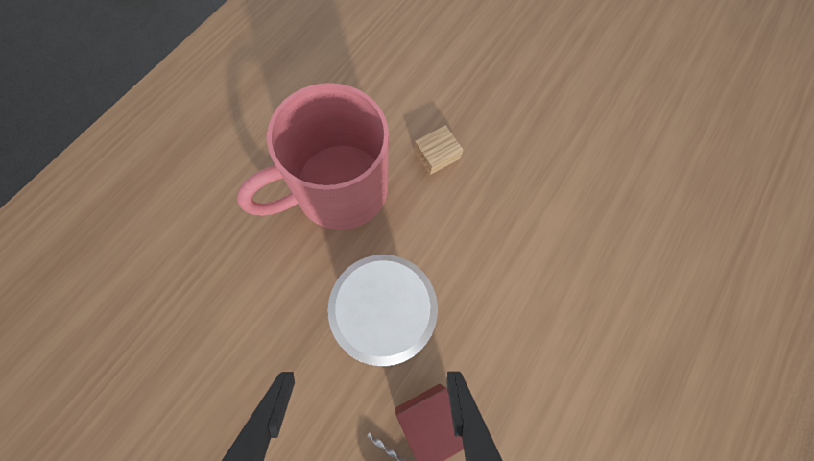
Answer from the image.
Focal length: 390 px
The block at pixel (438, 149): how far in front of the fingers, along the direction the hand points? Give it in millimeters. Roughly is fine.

232 millimetres

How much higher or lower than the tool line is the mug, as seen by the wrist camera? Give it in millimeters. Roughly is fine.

25 millimetres up

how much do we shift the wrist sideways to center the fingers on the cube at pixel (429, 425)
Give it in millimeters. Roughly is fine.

29 millimetres to the right

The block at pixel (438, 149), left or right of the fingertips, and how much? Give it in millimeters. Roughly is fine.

45 millimetres to the right

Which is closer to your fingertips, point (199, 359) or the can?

the can

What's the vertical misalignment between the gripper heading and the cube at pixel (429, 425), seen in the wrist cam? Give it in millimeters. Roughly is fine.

116 millimetres down

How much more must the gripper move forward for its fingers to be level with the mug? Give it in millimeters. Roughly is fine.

239 millimetres

